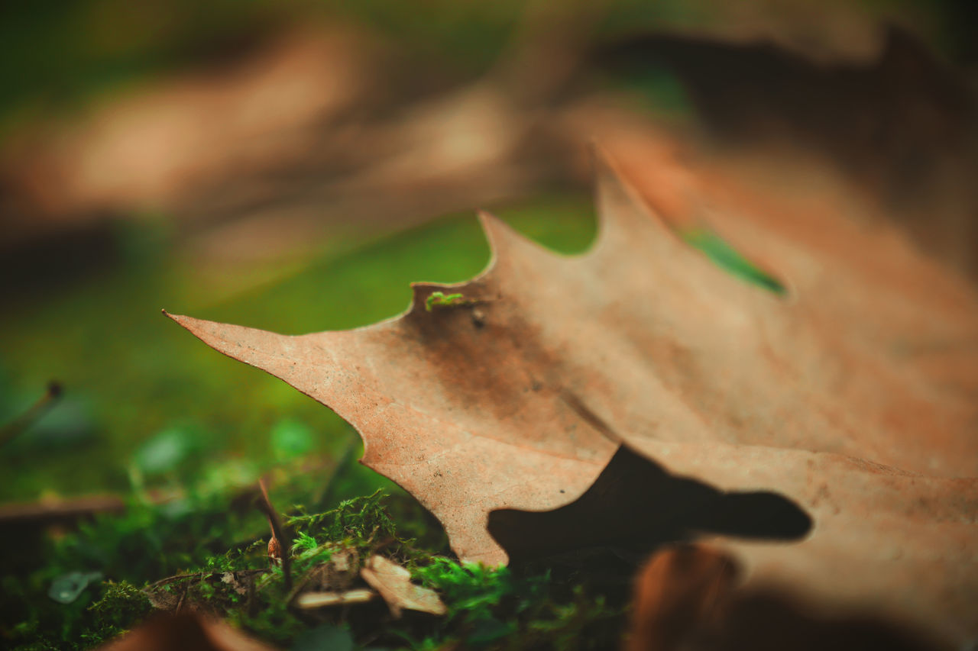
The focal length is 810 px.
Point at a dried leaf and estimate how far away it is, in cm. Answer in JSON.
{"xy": [185, 636], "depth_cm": 9.1}
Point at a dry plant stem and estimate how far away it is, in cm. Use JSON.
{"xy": [276, 533], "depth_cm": 11.6}
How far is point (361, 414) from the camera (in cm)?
11.8
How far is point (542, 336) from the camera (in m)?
0.14
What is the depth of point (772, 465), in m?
0.11
